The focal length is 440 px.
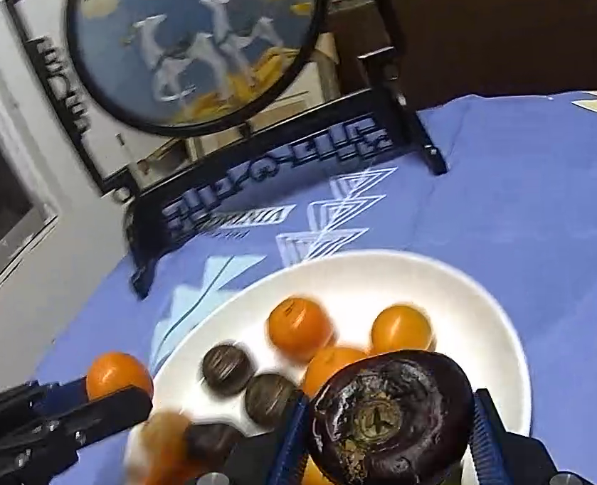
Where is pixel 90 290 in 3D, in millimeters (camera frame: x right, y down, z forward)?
(-719, 141, 1370)

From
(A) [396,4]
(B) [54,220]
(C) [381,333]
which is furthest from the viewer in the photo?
(B) [54,220]

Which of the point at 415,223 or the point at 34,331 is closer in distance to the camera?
the point at 415,223

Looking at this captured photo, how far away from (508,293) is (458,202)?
137 mm

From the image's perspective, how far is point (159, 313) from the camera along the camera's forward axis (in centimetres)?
46.2

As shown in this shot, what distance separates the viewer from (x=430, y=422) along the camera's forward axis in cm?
10.0

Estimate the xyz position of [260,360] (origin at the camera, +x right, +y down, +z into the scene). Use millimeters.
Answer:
(-29, 86, 314)

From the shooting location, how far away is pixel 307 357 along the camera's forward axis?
0.931ft

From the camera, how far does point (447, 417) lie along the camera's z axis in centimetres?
10.0

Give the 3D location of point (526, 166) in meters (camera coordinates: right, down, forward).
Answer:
(0.224, -0.081, 0.391)

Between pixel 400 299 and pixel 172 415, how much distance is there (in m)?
0.17

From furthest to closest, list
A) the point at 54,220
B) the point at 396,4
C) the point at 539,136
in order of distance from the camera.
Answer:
the point at 54,220, the point at 396,4, the point at 539,136

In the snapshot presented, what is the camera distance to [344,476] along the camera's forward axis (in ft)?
0.32

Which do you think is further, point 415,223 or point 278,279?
point 415,223

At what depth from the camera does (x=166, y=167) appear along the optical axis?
1603 mm

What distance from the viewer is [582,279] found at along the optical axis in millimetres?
251

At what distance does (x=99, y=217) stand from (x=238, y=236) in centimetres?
108.7

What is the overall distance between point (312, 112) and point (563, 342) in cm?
37.4

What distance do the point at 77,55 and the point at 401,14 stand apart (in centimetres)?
89.9

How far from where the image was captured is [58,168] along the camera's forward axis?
128.5 centimetres

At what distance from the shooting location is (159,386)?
0.30m

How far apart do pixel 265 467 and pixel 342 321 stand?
224 mm

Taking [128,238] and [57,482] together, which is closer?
[57,482]
